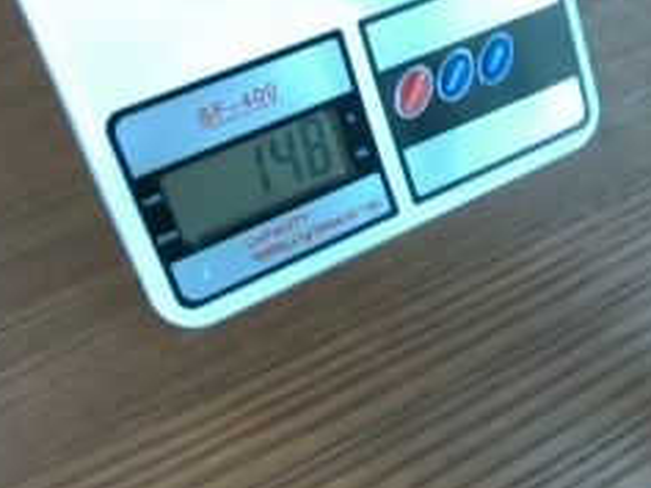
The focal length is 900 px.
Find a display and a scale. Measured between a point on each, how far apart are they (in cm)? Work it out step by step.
Display: pixel (241, 186), depth ≈ 24.0 cm
Scale: pixel (313, 95), depth ≈ 24.4 cm
Offset in the image plane ≈ 3.1 cm
Depth offset = 24.4 - 24.0 = 0.4 cm
Distance = √(offset in the image plane² + depth offset²) = √(3.1² + 0.4²) = 3.1 cm
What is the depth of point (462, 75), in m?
0.264
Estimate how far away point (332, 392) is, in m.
0.273
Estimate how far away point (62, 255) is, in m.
0.239
